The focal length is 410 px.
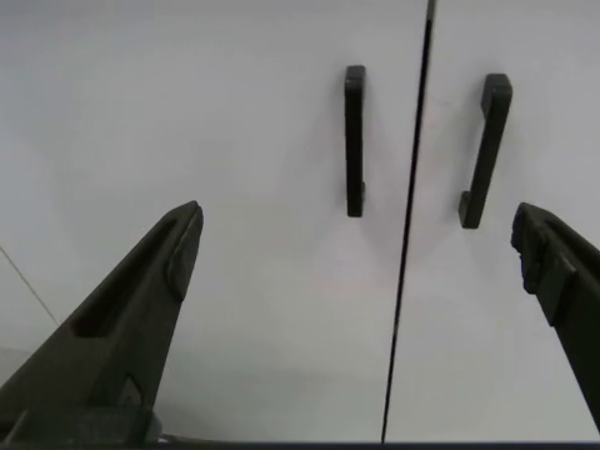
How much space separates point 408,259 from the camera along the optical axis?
328mm

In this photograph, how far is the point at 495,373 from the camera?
1.304 feet

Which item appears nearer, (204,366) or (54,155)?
(54,155)

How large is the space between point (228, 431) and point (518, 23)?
64.3cm

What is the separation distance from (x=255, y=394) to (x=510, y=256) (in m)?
0.37

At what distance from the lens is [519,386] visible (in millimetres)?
402

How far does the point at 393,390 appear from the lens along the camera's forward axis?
0.46m

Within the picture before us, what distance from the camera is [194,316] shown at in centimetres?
44.7

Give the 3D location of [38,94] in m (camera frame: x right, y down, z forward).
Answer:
(-0.187, -0.094, 0.305)

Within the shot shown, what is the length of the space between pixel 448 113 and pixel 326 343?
0.27m

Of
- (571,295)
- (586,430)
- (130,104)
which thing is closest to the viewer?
(571,295)

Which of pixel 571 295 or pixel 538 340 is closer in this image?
pixel 571 295

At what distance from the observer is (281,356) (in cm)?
46.3

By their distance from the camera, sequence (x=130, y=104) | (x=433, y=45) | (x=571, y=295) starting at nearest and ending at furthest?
(x=571, y=295), (x=433, y=45), (x=130, y=104)

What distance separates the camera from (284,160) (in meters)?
0.30

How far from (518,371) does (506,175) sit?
0.760ft

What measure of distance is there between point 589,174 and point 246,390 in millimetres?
453

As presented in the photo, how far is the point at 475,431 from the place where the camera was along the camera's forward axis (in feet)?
1.56

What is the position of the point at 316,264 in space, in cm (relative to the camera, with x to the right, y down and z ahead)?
(1.5, 3.4, 35.6)

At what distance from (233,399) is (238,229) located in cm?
31.1

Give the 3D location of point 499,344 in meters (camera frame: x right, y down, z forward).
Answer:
(0.186, 0.112, 0.369)

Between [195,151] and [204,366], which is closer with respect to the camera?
[195,151]

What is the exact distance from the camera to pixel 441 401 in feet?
1.48
